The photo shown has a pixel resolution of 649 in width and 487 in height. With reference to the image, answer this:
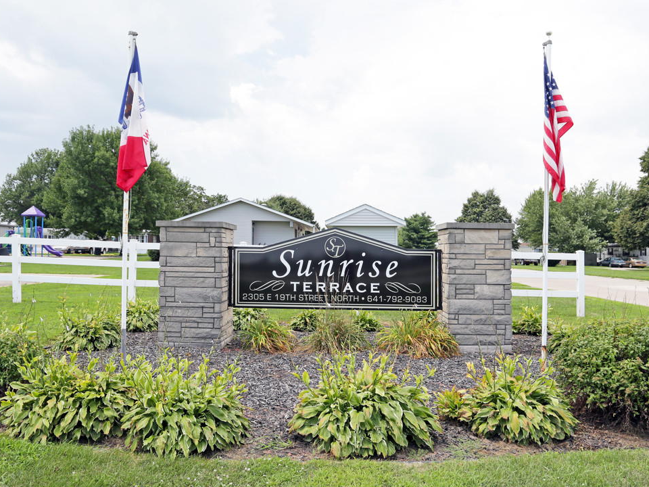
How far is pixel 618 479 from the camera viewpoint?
2824 mm

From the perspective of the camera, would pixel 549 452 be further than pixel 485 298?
No

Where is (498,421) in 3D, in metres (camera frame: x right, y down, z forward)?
(1.31, 1.34, 3.38)

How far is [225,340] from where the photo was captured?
6265 millimetres

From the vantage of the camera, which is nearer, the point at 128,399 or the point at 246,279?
the point at 128,399

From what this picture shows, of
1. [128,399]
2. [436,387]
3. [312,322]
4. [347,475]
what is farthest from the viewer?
[312,322]

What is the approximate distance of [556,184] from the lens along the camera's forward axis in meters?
4.98

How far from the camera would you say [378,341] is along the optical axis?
19.7 ft

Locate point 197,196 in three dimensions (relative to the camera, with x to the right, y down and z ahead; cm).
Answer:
(-1645, -606, 5877)

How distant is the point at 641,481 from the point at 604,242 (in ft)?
149

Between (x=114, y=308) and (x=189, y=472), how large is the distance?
575 centimetres

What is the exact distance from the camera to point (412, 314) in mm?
6124

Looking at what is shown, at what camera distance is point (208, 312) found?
6.05 meters

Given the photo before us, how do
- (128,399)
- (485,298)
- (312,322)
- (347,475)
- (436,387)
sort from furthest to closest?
1. (312,322)
2. (485,298)
3. (436,387)
4. (128,399)
5. (347,475)

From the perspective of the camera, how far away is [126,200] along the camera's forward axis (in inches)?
186

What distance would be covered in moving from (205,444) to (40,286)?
511 inches

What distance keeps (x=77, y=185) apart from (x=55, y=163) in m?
33.3

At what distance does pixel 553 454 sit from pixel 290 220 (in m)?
25.1

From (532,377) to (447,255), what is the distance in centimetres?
189

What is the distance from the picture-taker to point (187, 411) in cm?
324

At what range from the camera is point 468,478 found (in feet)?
9.22

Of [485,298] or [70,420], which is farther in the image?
[485,298]

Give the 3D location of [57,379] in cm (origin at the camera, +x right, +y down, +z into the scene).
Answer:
(-208, 106, 357)
